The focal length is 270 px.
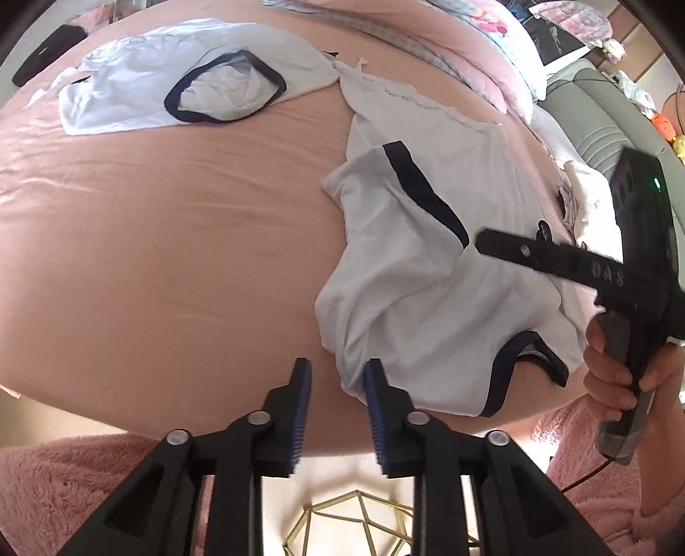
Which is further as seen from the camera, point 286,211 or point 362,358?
point 286,211

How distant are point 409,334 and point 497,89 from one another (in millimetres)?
845

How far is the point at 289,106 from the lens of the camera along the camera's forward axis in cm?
22.9

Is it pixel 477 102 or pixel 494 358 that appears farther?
pixel 477 102

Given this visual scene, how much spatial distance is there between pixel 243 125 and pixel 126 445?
0.24 metres

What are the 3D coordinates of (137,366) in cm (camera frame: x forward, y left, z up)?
(10.2, 10.2, -4.3)

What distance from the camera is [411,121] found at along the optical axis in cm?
29.5

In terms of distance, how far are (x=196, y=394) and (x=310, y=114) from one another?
25.4 cm

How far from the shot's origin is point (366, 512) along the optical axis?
17.45 inches

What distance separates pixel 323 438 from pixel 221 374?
61 millimetres

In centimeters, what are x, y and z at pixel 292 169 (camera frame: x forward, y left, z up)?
(19.0, 3.7, 8.2)

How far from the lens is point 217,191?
6.30 inches

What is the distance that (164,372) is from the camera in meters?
0.11

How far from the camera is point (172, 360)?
0.11 m

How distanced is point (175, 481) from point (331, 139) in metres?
0.25

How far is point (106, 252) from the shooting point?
11.6 centimetres

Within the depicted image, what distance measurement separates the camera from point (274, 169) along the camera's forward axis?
0.604 ft

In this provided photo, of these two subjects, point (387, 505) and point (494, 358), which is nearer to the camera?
point (494, 358)

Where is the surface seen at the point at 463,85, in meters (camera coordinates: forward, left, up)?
(0.576, -0.343, 0.553)

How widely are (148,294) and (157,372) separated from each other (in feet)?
0.14

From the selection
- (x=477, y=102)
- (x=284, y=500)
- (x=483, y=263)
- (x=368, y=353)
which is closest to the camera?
(x=368, y=353)

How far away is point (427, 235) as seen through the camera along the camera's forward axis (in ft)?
0.55

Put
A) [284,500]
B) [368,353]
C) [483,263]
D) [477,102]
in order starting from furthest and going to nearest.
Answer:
[477,102] → [284,500] → [483,263] → [368,353]
